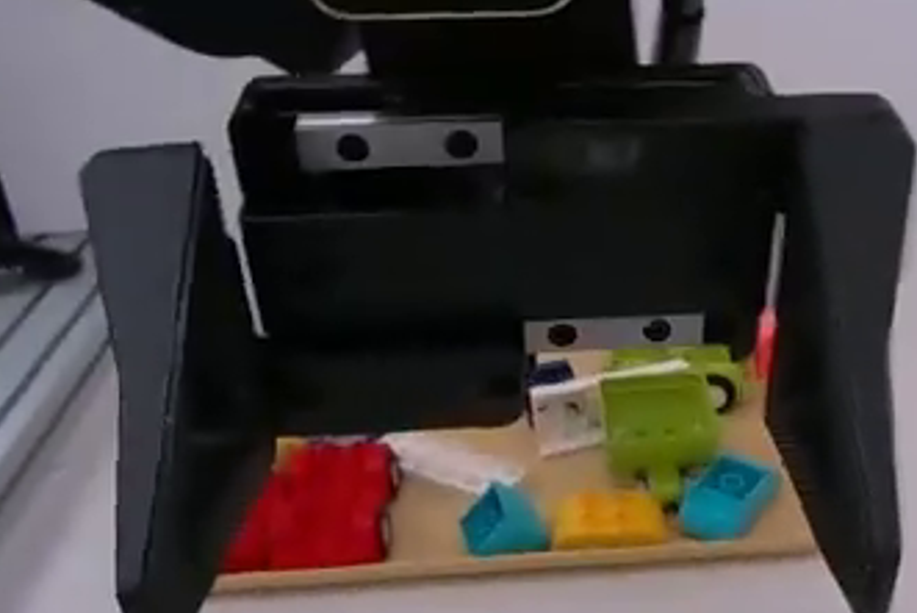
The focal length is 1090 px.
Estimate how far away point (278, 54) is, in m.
0.255
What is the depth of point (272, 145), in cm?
19.7
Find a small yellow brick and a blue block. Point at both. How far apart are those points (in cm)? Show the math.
Small yellow brick: at (608, 517), depth ≈ 57.0 cm
Blue block: at (724, 495), depth ≈ 58.2 cm
Gap in the image plane ≈ 6.3 cm
Depth gap = 58.2 − 57.0 = 1.2 cm
Total distance = √(gap in the image plane² + depth gap²) = √(6.3² + 1.2²) = 6.4 cm
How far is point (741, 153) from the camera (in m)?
0.193
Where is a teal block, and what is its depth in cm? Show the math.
Position in the image: (502, 522)
Opposite edges: (461, 520), (541, 512)
Size in the image = √((541 − 461)² + (520 − 512)²) = 80 px
True size ≈ 4.2 cm
Depth = focal length × true size ÷ size in the image = 1090 × 4.2 ÷ 80 = 57.2 cm
